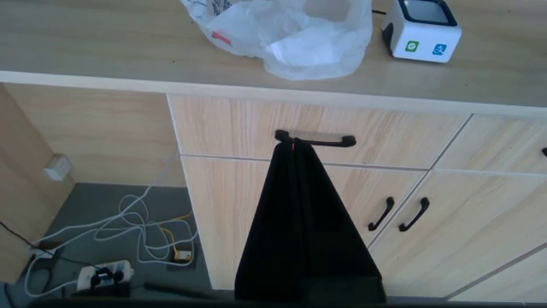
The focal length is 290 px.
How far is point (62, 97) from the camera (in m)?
0.955
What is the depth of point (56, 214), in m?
1.205
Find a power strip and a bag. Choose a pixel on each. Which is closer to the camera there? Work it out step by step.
Power strip: pixel (102, 275), depth: about 104.2 cm
Bag: pixel (282, 31), depth: about 29.8 cm
Depths: 29.8 < 104.2
Answer: bag
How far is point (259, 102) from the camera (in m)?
0.401
